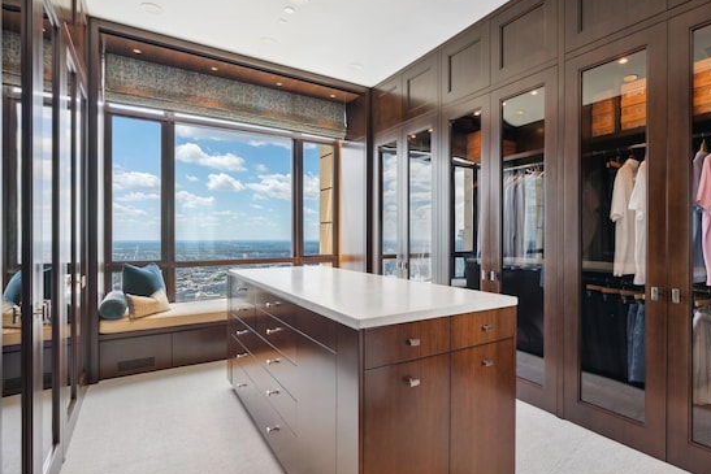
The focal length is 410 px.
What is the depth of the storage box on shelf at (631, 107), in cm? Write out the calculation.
Opposite edges: (634, 80), (633, 128)
Physical size ≈ 29.3 cm
Size in pixels = √((634 − 633)² + (128 − 80)²) = 48 px
Distance = focal length × physical size / size in pixels = 410 × 29.3 / 48 = 250.3 cm
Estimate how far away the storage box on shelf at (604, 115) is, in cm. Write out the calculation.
Opposite edges: (603, 99), (603, 135)
Physical size ≈ 23.3 cm
Size in pixels = 135 − 99 = 36 px
Distance = focal length × physical size / size in pixels = 410 × 23.3 / 36 = 265.4 cm
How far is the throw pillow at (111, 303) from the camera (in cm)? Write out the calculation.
Opposite edges: (98, 308), (128, 308)
Physical size ≈ 26.5 cm
Size in pixels = 128 − 98 = 30 px
Distance = focal length × physical size / size in pixels = 410 × 26.5 / 30 = 362.2 cm
